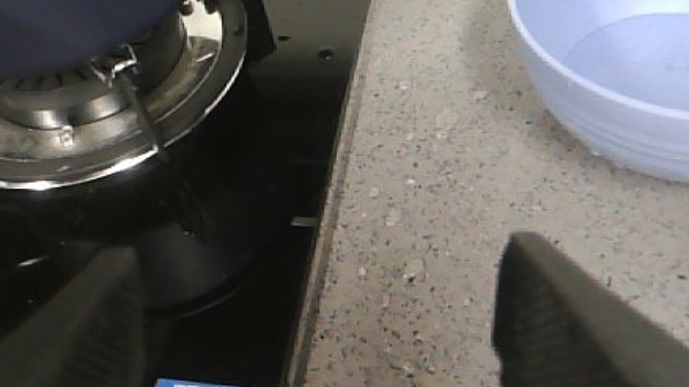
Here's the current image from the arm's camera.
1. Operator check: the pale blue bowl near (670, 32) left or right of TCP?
right
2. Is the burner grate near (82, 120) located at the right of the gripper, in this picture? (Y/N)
N
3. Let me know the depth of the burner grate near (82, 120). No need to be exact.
about 15 inches
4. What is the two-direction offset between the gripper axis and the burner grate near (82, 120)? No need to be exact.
5 inches left and 3 inches down
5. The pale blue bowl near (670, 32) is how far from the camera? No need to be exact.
about 15 inches
